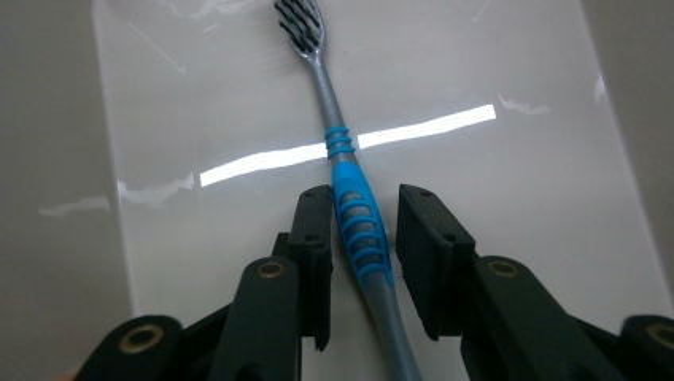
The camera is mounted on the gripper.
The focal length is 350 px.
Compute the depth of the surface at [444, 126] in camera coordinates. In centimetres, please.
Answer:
11.9 cm.
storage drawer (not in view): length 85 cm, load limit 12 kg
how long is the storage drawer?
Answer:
The storage drawer is 85 cm long.
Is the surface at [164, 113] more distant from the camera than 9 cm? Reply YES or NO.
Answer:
YES.
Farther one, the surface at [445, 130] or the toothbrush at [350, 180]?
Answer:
The surface at [445, 130].
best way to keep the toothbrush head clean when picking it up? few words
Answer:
Grip the handle, avoid the bristles
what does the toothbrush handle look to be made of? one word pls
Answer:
Plastic
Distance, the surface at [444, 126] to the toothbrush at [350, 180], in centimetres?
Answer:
4.6 cm.
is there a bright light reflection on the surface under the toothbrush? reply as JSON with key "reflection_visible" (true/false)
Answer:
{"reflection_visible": true}
